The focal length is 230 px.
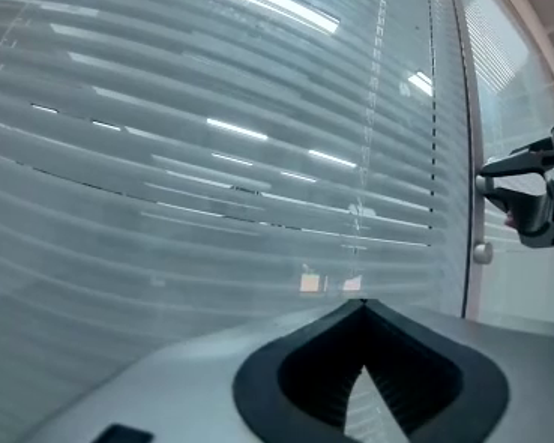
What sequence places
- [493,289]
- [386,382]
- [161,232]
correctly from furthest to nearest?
[493,289]
[161,232]
[386,382]

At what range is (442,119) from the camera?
0.750ft

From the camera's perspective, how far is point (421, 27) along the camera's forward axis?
223mm

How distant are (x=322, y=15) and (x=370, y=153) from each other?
0.17m

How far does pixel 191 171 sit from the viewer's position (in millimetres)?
172

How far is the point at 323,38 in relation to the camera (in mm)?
192

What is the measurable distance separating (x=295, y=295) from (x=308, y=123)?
0.489ft

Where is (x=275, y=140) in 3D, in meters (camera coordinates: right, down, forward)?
(-0.004, -0.067, 0.186)

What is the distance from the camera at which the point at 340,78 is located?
197 millimetres

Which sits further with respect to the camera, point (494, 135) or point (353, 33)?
point (494, 135)

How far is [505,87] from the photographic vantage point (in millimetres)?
295

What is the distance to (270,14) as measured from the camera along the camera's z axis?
0.18 m

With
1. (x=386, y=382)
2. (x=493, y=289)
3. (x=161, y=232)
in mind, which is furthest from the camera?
(x=493, y=289)

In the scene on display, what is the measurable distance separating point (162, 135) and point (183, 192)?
45 millimetres

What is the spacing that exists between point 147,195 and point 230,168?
0.207 ft

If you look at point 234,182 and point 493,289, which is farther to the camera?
point 493,289

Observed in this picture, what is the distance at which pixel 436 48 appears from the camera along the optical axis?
229 millimetres

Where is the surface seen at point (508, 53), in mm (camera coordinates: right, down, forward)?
(668, -517, 326)

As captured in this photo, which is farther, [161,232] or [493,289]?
[493,289]

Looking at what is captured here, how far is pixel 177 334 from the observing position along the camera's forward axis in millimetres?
172

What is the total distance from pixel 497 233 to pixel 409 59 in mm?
323

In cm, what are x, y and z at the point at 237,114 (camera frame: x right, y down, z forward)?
(-3.5, -8.4, 17.9)

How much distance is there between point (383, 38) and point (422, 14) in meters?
0.15
